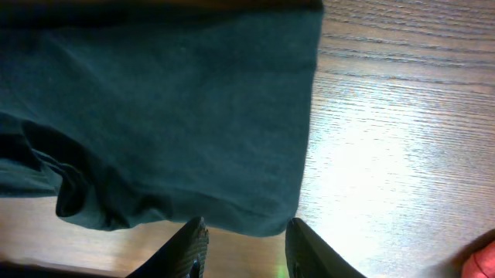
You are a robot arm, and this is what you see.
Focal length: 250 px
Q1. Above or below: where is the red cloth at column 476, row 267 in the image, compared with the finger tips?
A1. below

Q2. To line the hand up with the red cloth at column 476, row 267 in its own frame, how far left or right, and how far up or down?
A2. right 213 mm and down 133 mm

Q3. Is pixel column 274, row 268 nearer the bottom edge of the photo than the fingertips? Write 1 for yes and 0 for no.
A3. 1

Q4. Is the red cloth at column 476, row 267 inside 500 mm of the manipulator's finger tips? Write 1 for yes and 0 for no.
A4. 1

